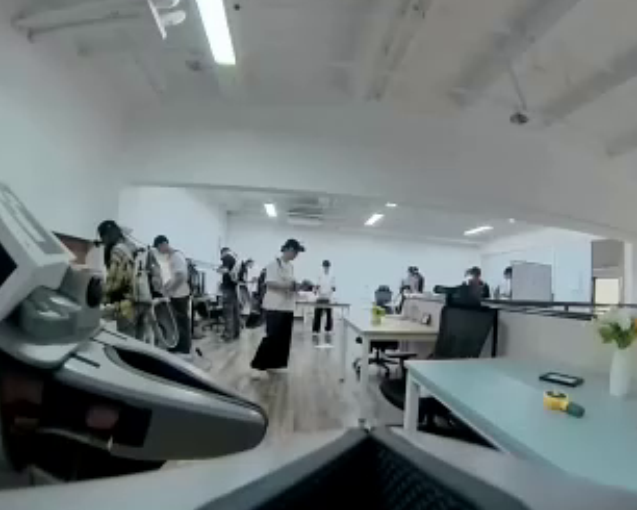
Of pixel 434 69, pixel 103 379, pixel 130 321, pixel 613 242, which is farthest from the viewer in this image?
pixel 613 242

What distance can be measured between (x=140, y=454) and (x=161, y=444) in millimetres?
11

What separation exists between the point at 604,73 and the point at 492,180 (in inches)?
76.01

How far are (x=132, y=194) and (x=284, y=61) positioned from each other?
232.9 centimetres

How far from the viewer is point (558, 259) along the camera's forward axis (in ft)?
14.63

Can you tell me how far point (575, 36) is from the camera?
2143mm

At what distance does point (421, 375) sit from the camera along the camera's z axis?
46.10 inches

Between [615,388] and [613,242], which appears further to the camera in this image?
[613,242]

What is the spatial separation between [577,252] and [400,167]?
3.76 m

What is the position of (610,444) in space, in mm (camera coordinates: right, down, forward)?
(652, 431, 450)

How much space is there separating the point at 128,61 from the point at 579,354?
4.51 m

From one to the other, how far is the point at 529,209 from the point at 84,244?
5.35 metres

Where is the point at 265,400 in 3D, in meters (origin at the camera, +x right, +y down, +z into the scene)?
(-0.519, 1.331, 2.738)

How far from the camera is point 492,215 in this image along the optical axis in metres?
3.77

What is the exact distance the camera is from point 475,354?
5.633 feet

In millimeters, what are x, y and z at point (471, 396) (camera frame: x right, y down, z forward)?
(489, 462, 879)

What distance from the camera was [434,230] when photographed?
5.07m

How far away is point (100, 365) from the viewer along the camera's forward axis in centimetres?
12.5

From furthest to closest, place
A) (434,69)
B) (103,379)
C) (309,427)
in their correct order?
1. (434,69)
2. (309,427)
3. (103,379)

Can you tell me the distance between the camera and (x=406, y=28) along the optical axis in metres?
2.39

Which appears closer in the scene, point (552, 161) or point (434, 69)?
point (434, 69)

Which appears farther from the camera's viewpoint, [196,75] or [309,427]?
[196,75]

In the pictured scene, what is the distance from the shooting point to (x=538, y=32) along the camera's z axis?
82.08 inches
